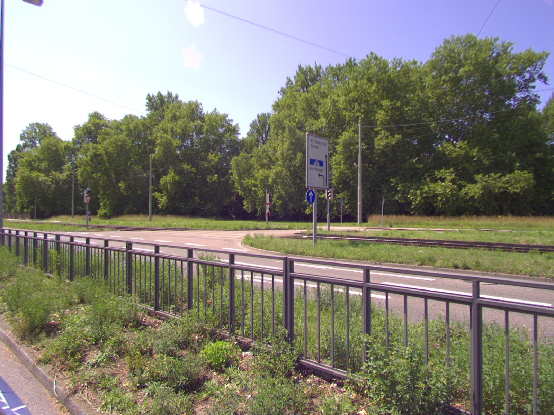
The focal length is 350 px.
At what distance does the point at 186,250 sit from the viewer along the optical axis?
48.0ft

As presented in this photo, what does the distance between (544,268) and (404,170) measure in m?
35.4

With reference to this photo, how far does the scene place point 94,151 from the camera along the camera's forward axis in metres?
65.9

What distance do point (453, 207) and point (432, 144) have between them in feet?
33.3

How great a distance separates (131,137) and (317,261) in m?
65.4

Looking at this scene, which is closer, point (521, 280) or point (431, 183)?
point (521, 280)

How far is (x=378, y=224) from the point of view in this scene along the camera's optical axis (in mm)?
35079

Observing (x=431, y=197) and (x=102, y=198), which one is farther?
(x=102, y=198)

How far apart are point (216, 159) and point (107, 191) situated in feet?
73.5

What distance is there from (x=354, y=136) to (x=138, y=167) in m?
48.5

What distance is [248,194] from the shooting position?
5258cm

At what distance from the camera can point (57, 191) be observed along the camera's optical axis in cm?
7702

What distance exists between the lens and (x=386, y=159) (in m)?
42.7

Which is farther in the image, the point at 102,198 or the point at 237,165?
the point at 102,198

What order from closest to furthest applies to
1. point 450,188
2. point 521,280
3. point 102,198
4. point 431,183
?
point 521,280 → point 450,188 → point 431,183 → point 102,198

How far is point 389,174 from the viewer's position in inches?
1737

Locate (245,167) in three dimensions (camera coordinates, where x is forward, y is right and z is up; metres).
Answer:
(54.37, -4.99, 6.13)

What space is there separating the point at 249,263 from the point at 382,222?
23684mm

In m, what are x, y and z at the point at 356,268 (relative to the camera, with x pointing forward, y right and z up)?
(10.58, 2.40, -1.79)

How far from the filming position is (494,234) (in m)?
18.5

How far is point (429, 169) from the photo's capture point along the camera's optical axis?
42505mm

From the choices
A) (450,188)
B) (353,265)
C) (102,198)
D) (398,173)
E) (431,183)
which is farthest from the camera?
(102,198)

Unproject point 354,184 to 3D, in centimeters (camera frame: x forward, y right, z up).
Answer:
(4213, 930, 272)
